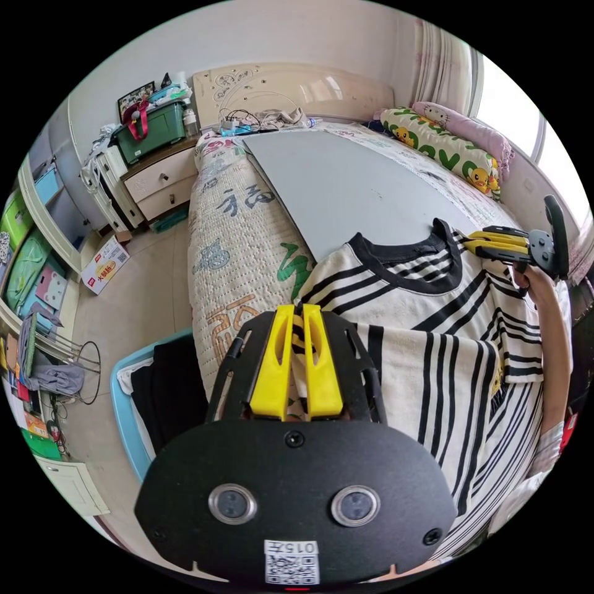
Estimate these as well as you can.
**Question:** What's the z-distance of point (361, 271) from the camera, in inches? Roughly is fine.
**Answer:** 8 inches

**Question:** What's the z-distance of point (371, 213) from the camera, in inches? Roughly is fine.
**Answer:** 11 inches

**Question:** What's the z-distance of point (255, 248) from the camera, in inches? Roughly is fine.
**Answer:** 11 inches

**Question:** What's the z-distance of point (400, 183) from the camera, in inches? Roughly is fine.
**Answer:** 15 inches

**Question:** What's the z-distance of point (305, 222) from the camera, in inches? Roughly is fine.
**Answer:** 10 inches

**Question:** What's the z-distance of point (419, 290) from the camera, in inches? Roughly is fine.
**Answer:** 8 inches

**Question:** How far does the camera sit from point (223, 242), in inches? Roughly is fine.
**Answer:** 11 inches

